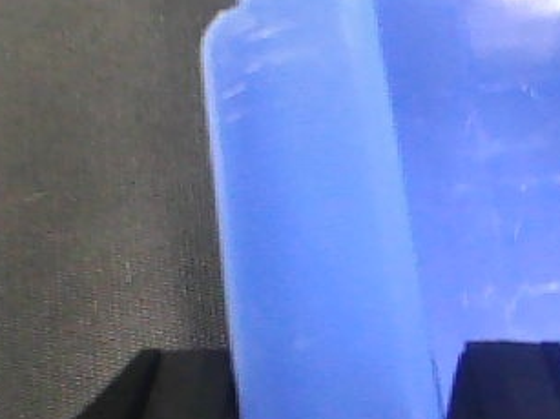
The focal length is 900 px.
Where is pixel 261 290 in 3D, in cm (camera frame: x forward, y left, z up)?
(9.8, 0.2, -0.9)

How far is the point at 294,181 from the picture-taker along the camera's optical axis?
0.330 feet

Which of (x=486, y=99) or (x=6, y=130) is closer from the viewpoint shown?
(x=486, y=99)

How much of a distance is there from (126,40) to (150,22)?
11mm

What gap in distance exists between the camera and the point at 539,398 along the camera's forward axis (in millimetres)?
93

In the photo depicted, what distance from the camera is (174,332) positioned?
0.321 metres

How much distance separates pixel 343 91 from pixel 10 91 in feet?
0.875

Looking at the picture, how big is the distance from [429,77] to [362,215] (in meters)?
0.183

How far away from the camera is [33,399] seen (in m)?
0.319

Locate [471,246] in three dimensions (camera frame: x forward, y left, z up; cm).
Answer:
(26.0, -5.5, -1.1)

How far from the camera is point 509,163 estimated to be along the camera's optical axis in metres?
0.268

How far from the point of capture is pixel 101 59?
34.4cm

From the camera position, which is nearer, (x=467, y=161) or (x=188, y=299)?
(x=467, y=161)

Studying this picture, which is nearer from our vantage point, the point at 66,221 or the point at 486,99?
the point at 486,99

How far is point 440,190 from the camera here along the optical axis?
26.5 centimetres

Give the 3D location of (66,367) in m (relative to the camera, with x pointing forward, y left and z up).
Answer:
(0.321, 0.073, -0.054)

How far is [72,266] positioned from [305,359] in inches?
9.62

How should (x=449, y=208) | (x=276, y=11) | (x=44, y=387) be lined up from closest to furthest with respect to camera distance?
(x=276, y=11)
(x=449, y=208)
(x=44, y=387)

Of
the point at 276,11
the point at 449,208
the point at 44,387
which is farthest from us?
the point at 44,387

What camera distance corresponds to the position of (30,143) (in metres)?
0.339

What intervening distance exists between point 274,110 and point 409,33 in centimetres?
18.6

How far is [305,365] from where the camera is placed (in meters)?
0.096
